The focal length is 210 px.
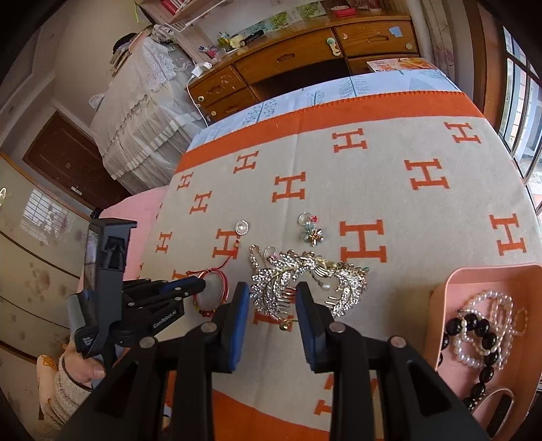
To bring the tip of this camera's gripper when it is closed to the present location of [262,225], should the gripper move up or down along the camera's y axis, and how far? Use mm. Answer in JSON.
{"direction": "up", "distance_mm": 47}

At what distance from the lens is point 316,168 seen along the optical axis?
25.5 cm

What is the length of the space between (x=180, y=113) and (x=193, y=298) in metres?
1.195

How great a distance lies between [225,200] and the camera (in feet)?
1.042

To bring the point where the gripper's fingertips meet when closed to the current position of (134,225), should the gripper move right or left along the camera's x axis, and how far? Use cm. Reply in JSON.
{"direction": "left", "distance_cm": 11.4}

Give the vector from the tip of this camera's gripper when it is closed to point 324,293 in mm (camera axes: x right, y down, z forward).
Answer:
(41, 12, 29)

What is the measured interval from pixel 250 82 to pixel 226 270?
981 millimetres

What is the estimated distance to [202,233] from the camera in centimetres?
31.2

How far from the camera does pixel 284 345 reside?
7.13 inches

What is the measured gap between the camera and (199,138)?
0.512 m

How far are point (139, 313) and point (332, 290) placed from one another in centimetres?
17.2

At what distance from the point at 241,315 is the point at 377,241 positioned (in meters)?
0.150

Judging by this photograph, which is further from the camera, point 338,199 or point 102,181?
point 102,181

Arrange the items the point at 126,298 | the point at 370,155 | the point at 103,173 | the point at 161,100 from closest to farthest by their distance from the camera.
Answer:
the point at 126,298
the point at 370,155
the point at 161,100
the point at 103,173

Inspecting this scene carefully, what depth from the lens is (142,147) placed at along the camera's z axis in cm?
125.7

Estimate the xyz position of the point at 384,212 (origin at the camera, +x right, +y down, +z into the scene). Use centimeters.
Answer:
(11.5, -2.2, 18.8)

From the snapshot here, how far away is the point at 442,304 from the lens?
0.315 ft

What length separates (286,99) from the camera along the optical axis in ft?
1.264

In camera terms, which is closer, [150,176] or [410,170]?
[410,170]

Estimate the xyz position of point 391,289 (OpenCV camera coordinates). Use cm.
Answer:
(10.5, 4.9, 15.5)

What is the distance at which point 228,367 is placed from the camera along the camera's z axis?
2.57 inches

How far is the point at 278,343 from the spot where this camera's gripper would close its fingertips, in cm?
9.0

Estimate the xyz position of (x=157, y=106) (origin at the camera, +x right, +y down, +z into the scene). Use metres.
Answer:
(-0.692, -0.767, 0.933)

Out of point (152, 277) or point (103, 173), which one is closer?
point (152, 277)

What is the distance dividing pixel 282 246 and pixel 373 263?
0.328 feet

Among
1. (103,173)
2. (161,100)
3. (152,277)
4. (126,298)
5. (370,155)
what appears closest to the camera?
(126,298)

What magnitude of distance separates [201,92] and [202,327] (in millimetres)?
1207
